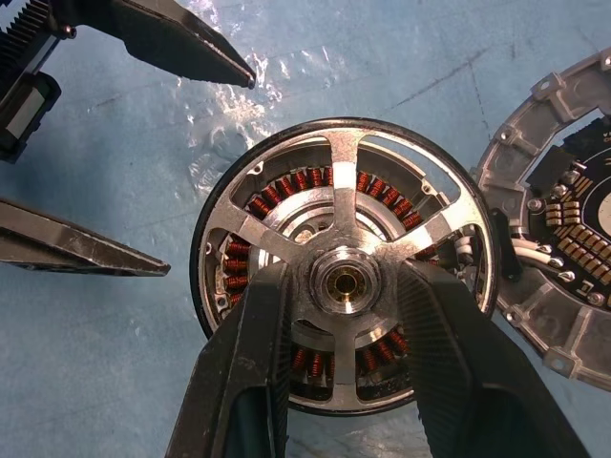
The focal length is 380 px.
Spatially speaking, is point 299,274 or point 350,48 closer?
point 299,274

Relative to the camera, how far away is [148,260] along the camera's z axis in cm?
11.8

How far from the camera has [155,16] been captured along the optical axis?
124 mm

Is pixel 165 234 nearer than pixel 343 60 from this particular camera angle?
Yes

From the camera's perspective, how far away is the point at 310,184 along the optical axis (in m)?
0.116

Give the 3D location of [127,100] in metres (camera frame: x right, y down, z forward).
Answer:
(-0.086, -0.063, 0.185)

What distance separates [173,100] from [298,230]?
4.54 inches

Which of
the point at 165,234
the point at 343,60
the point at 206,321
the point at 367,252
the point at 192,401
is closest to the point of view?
the point at 192,401

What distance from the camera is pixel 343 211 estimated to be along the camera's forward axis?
101 mm

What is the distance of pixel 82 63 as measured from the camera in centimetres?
18.8

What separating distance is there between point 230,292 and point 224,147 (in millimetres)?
85

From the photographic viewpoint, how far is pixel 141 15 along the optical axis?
0.408 feet

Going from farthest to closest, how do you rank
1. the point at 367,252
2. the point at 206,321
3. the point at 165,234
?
1. the point at 165,234
2. the point at 206,321
3. the point at 367,252

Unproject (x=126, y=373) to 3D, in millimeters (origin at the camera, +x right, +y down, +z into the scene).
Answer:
(-73, 60, 155)

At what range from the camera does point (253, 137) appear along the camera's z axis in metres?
0.182

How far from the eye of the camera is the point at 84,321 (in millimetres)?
159

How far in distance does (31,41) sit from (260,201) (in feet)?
0.298

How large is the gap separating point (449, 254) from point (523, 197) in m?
0.034

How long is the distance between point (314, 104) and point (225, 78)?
0.059 meters

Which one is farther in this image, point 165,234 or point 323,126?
point 165,234

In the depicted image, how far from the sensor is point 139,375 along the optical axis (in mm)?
155

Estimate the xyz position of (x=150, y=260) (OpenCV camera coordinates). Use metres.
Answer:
(-0.048, 0.010, 0.119)

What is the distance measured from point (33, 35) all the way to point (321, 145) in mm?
100
